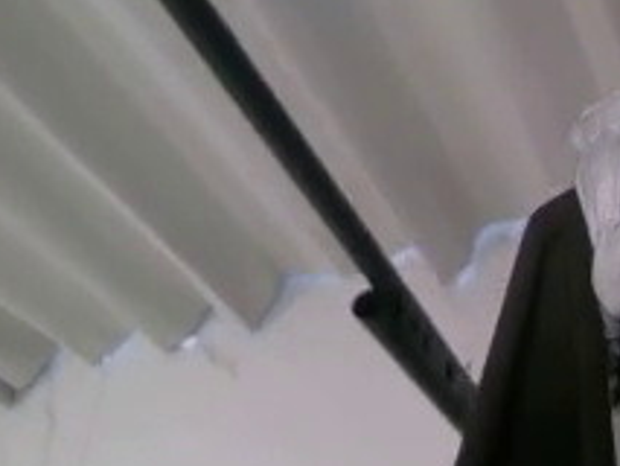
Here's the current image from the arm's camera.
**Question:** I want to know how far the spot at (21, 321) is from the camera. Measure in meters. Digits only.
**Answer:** 1.83

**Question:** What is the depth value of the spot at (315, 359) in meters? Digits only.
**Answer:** 1.66

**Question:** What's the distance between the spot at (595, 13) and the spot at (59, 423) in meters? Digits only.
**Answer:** 1.22

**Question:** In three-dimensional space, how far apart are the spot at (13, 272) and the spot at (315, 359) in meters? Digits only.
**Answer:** 0.52

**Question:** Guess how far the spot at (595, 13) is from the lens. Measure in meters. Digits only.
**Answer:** 1.21

